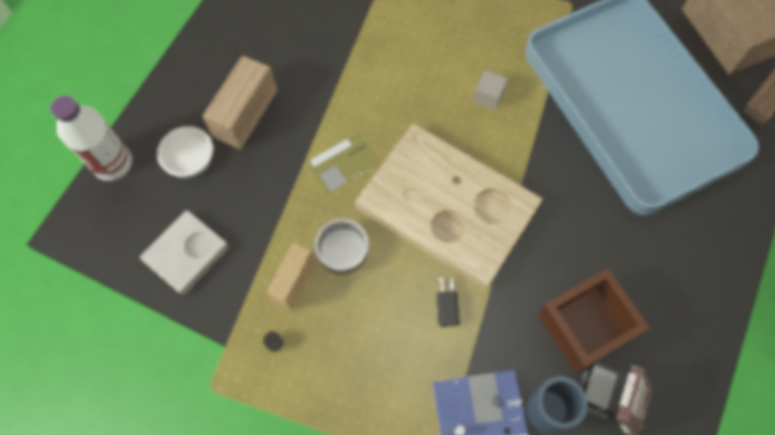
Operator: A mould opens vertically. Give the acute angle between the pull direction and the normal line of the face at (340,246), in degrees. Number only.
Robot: 0
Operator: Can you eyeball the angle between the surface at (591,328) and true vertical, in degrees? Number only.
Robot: 90
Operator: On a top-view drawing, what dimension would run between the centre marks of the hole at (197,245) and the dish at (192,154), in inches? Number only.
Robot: 5.4
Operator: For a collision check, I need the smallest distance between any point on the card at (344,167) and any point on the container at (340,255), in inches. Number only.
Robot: 2.0
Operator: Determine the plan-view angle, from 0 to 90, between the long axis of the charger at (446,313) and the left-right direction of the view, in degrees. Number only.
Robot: 88
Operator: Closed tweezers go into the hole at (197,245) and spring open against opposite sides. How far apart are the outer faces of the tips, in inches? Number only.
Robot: 1.4
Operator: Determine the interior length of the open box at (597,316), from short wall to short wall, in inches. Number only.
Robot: 2.8
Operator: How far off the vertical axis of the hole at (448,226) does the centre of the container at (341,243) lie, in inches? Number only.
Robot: 5.4
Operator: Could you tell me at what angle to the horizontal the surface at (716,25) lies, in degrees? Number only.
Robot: 90
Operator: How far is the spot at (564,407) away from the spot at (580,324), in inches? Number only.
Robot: 4.0
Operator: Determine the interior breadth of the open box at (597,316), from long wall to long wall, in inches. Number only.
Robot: 2.5
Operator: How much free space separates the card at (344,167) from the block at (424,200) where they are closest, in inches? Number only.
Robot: 0.4
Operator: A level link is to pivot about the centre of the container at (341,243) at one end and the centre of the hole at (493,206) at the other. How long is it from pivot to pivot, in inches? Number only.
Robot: 7.9
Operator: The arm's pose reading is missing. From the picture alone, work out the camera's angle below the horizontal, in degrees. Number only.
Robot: 70
